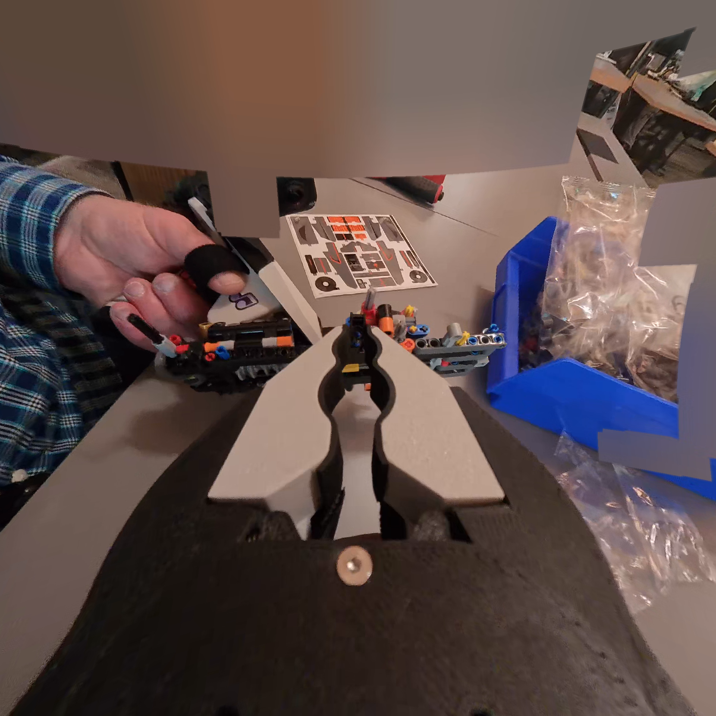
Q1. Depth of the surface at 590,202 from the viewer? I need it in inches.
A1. 10.6 in.

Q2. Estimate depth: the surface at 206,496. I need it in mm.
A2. 64 mm.

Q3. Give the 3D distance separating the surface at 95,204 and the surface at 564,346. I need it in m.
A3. 0.372 m.

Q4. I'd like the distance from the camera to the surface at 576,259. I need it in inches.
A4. 10.7 in.

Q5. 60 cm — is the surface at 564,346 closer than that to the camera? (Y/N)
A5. Y.

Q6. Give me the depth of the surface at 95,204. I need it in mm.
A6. 202 mm.

